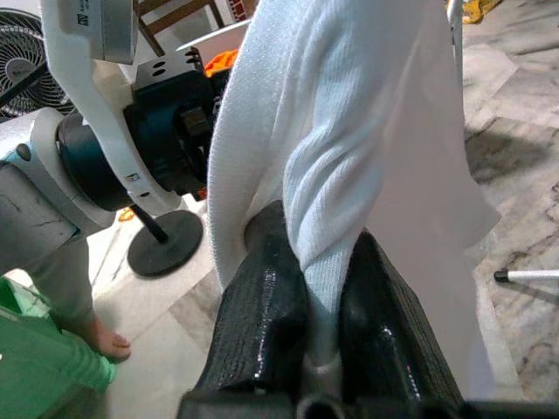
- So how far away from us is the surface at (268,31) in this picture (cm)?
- 7 cm.
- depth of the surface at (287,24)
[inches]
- 3 in.
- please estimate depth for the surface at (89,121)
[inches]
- 5 in.
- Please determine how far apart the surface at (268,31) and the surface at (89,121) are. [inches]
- 4 in.
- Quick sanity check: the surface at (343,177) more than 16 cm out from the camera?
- No.
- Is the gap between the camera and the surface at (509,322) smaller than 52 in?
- Yes.
